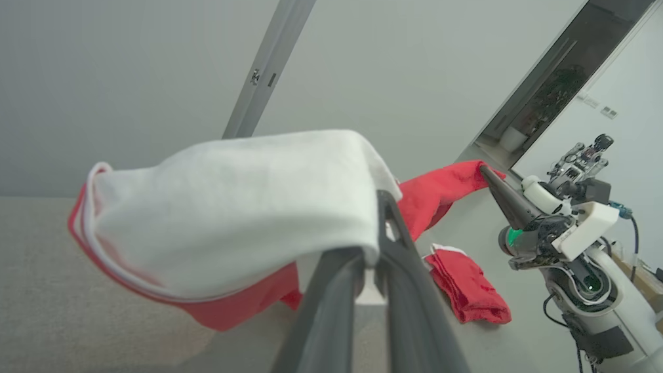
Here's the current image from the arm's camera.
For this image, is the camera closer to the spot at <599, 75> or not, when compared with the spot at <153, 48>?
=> no
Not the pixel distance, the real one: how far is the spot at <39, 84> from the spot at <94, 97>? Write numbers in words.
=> eight centimetres
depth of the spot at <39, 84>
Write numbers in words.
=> fifty-four centimetres
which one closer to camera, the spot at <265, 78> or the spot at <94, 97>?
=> the spot at <94, 97>
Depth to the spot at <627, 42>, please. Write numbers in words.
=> two hundred eighty-four centimetres
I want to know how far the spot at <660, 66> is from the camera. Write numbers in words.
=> two hundred sixty-three centimetres
